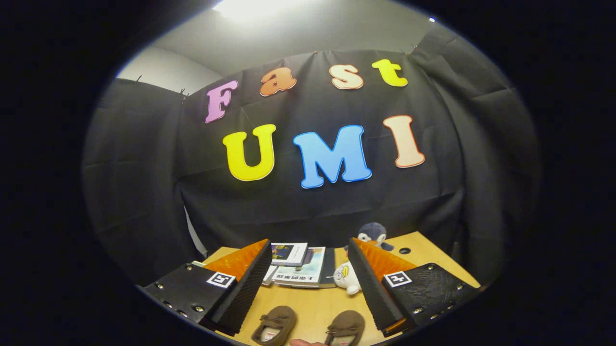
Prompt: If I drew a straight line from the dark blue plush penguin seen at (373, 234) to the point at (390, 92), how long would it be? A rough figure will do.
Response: Looks like 0.80 m.

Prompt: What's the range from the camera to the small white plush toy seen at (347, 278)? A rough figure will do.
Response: The camera is 0.37 m from the small white plush toy seen at (347, 278).

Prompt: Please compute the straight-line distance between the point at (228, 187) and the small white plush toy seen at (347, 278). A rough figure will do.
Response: Estimated: 0.79 m.

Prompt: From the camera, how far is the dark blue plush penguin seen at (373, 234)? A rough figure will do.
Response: 0.46 m from the camera.

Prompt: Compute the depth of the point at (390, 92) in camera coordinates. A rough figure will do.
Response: About 0.66 m.

